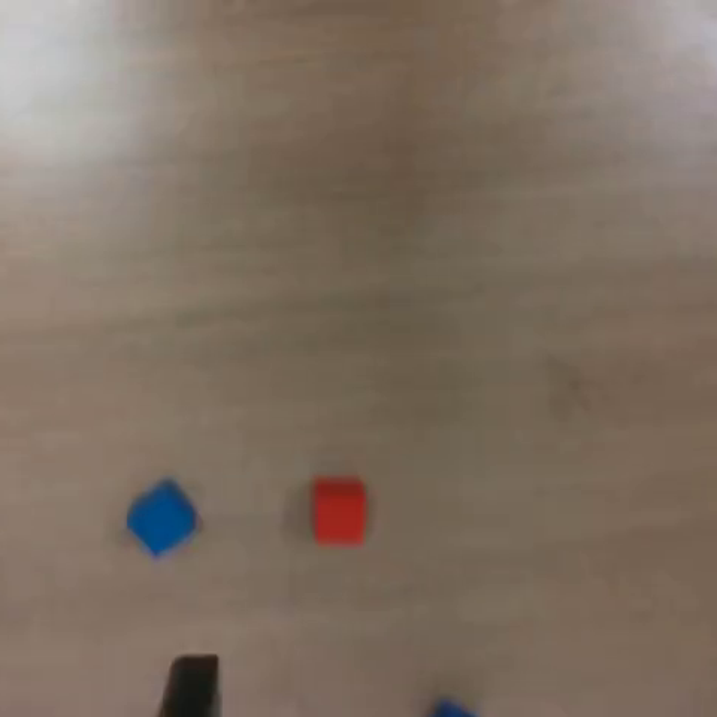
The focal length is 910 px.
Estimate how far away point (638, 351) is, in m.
0.490
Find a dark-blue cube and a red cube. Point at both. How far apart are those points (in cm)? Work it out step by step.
Dark-blue cube: at (163, 519), depth ≈ 46.7 cm
Red cube: at (339, 499), depth ≈ 47.1 cm
Gap in the image plane ≈ 9.1 cm
Depth gap = 47.1 - 46.7 = 0.4 cm
Distance = sqrt(gap in the image plane^2 + depth gap^2) = sqrt(9.1^2 + 0.4^2) = 9.1 cm
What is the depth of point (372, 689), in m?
0.521
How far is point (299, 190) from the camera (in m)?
0.465
